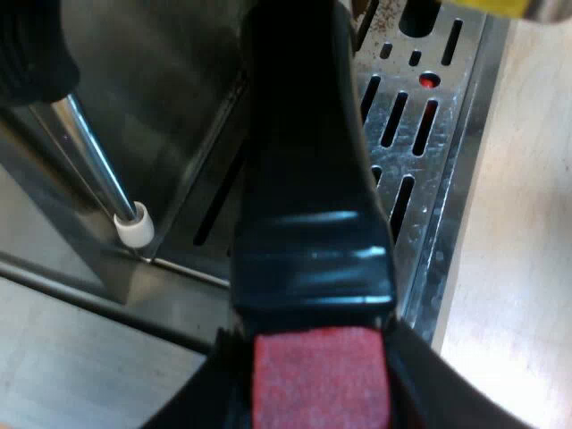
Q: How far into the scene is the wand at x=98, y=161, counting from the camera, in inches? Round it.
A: 6 inches
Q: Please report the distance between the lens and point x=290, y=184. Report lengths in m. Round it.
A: 0.09 metres
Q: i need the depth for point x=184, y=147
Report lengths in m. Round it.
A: 0.25 metres
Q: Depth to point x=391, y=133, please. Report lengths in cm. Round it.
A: 27 centimetres
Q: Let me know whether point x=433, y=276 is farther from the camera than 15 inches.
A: Nope
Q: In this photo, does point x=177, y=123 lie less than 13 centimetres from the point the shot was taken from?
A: Nope
